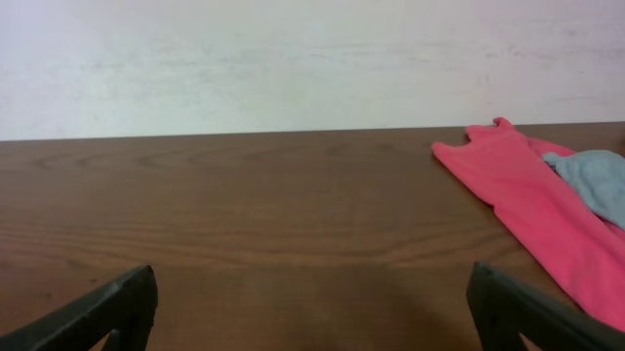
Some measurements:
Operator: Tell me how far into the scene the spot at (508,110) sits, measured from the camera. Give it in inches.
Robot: That's 22.5 inches.
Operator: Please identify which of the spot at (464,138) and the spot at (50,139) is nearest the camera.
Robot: I'd say the spot at (464,138).
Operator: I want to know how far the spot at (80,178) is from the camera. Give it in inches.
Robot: I'd say 19.7 inches.
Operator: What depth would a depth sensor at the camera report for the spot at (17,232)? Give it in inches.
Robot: 15.5 inches, roughly.
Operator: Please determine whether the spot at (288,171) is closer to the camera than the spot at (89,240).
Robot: nope
